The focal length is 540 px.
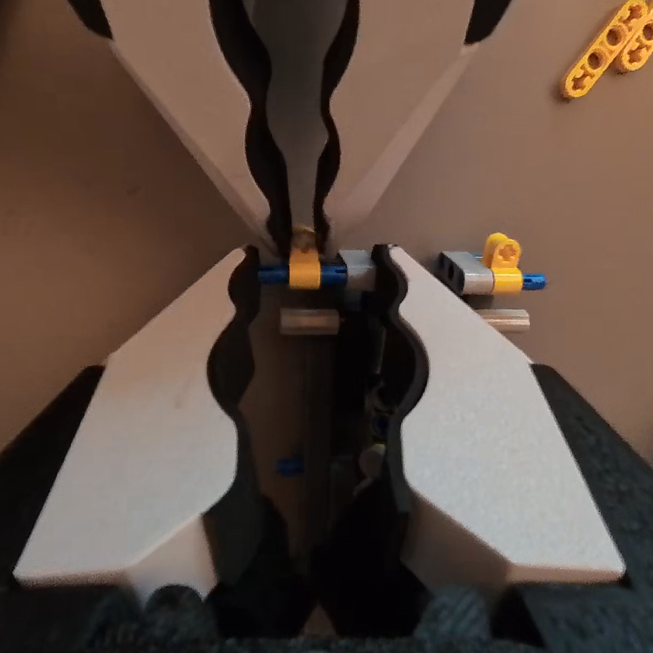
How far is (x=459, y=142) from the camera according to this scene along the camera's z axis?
0.526 ft

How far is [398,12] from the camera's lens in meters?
0.09

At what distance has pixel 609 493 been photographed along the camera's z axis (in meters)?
0.07

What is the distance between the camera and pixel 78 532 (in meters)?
0.07

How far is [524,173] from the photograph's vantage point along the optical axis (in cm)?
16.5

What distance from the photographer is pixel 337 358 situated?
0.16 meters

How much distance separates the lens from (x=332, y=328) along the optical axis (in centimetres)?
15.2

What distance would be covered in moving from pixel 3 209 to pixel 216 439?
115 millimetres

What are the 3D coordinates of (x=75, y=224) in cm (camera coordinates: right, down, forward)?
(-7.2, -3.0, 15.5)

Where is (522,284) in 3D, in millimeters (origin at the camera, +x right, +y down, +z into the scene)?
(54, -12, 150)

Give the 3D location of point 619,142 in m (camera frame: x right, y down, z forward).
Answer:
(0.090, -0.057, 0.165)

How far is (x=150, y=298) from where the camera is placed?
16.2 centimetres

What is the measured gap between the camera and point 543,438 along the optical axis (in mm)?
81
